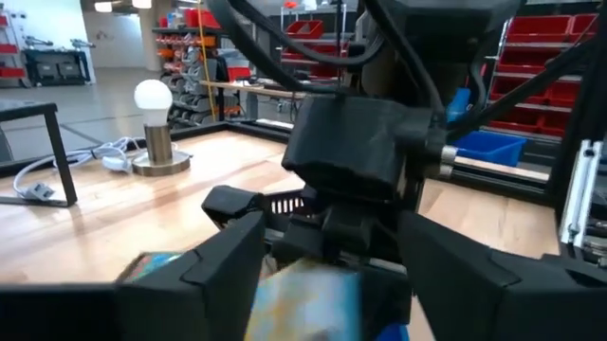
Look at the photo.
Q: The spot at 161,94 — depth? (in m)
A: Its depth is about 0.505 m.
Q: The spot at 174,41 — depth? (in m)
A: Its depth is about 3.025 m.
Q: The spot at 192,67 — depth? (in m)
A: Its depth is about 2.869 m.
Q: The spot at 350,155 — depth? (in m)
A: Its depth is about 0.117 m.
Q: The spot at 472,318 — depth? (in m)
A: Its depth is about 0.067 m.
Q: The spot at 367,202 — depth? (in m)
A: Its depth is about 0.149 m.
